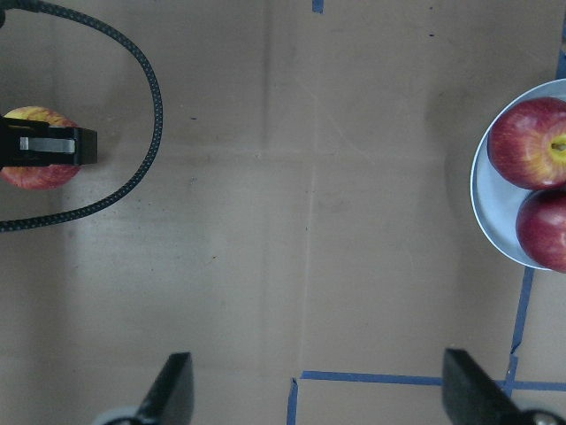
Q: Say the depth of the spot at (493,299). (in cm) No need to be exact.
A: around 43 centimetres
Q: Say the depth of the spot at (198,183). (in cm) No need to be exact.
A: around 41 centimetres
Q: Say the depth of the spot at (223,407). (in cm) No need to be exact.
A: around 46 centimetres
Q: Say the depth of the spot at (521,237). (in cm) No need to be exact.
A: around 39 centimetres
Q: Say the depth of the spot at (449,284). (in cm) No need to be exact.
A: around 43 centimetres
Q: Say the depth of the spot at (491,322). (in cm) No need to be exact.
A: around 43 centimetres
